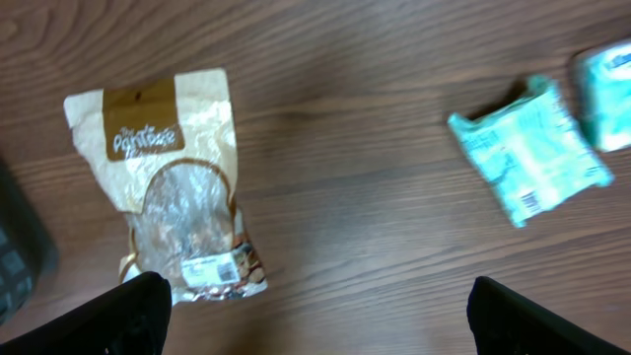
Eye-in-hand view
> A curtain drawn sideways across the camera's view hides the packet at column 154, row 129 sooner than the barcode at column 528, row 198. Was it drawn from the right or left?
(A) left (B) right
(A)
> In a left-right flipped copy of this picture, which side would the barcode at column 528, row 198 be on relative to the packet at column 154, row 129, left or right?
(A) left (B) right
(A)
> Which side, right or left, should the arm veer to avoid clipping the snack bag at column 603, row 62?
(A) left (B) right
(A)
